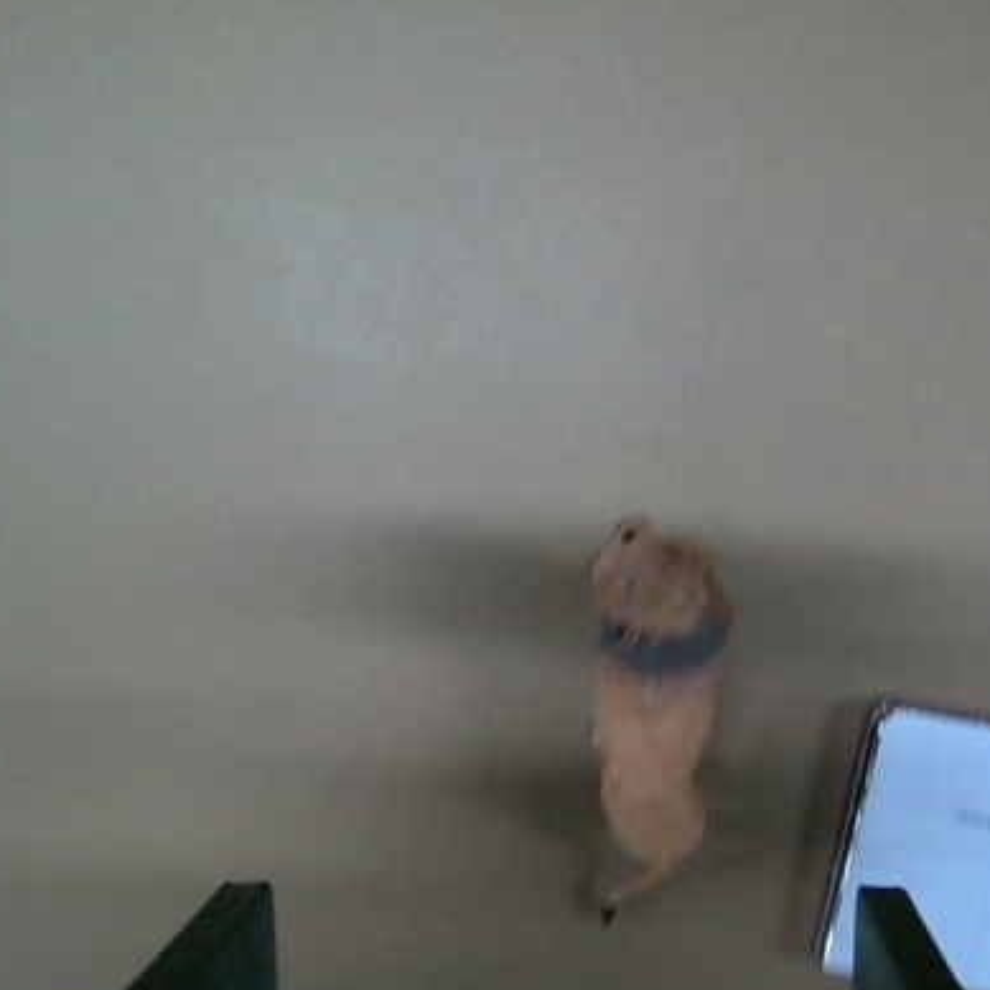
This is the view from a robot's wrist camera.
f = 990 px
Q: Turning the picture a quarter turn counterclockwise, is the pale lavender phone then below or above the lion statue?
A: Above.
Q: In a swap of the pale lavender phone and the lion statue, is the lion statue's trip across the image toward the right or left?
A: Right.
